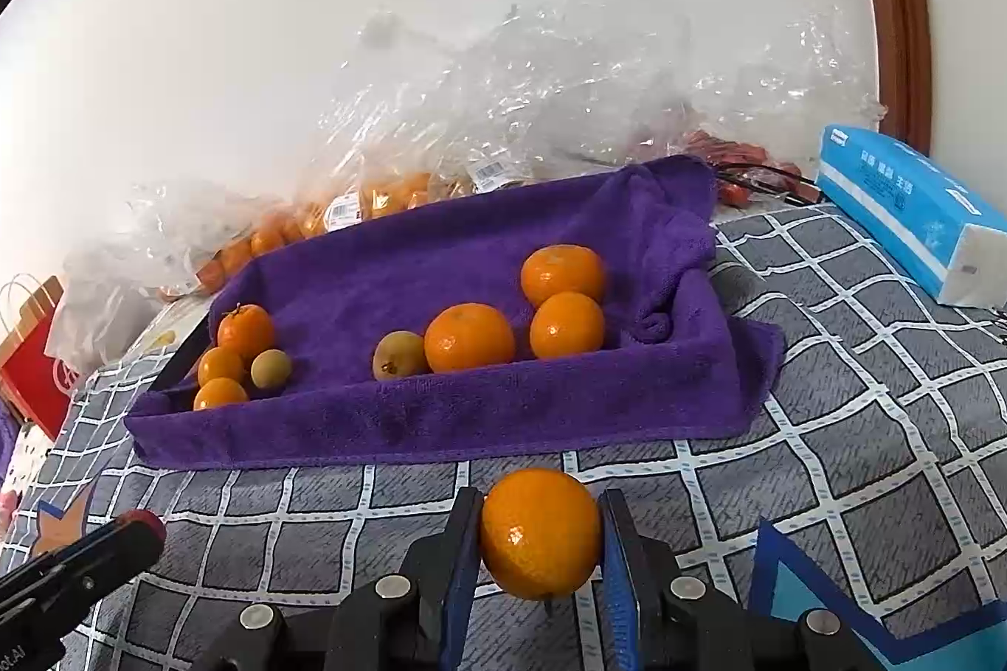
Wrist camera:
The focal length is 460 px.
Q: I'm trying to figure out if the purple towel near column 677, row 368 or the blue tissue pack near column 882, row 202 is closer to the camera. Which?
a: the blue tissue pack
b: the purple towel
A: b
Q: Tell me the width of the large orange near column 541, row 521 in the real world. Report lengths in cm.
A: 2.9cm.
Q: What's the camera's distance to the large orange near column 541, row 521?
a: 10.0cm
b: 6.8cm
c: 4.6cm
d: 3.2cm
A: a
